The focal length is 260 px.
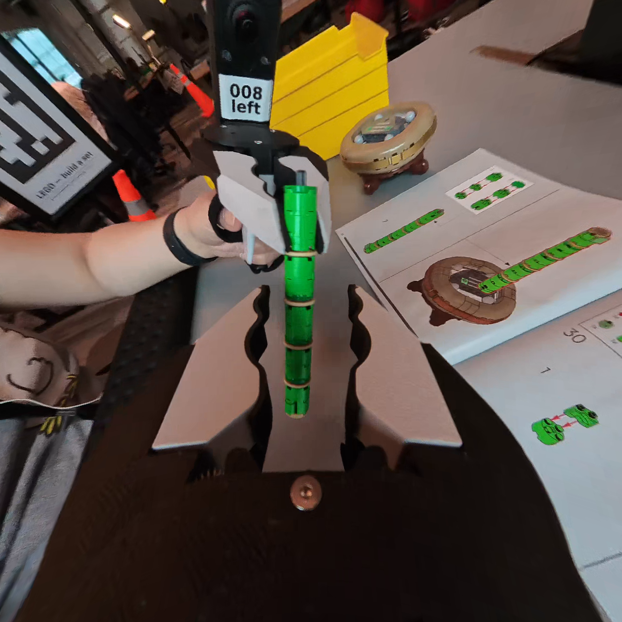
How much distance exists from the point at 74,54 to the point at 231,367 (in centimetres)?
733.4

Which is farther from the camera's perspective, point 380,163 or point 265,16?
point 380,163

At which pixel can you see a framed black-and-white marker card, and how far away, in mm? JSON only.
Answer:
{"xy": [30, 134], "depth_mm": 555}

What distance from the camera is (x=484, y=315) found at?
0.176 metres

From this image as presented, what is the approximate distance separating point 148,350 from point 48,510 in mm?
153

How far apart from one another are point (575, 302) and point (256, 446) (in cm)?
23.5

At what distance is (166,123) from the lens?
226.5cm

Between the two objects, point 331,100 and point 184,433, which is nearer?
point 184,433

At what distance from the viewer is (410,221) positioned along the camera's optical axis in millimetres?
264

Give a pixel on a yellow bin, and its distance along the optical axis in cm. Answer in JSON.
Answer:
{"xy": [330, 91], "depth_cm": 32.9}

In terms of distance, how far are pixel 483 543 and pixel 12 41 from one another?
753.1 cm

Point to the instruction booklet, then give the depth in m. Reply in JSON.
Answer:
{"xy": [504, 215], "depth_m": 0.222}

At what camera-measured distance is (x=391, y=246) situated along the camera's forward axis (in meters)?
0.257

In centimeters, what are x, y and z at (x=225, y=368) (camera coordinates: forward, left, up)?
(8.3, 2.7, -1.8)

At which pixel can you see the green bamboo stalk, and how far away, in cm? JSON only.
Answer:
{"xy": [299, 323], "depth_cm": 13.9}

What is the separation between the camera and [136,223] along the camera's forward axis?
336 mm

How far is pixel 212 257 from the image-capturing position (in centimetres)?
30.8

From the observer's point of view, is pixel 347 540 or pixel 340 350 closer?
pixel 347 540

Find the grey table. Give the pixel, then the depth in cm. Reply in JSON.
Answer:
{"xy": [504, 110], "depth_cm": 30.0}

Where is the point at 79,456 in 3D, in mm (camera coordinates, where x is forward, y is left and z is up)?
(259, 230, -144)

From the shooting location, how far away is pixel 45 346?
0.311m

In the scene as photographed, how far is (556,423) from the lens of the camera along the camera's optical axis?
140 mm
